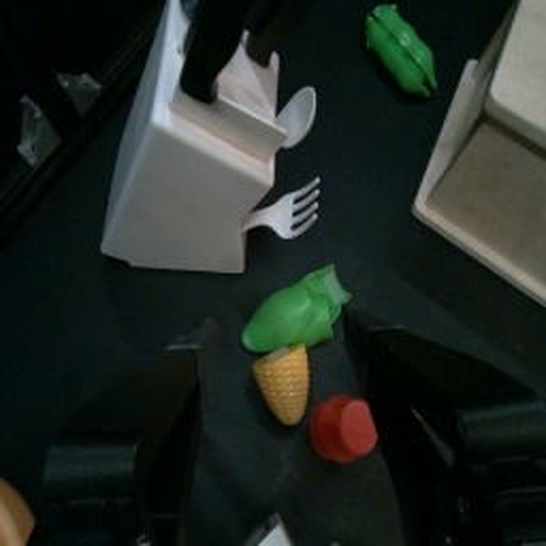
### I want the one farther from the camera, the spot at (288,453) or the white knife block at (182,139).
the spot at (288,453)

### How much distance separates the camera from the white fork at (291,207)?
about 7.9 in

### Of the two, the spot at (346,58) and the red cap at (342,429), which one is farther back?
the spot at (346,58)

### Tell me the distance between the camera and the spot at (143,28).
about 12.2 in

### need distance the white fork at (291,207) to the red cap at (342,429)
about 3.9 in

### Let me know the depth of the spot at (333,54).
about 13.0 in

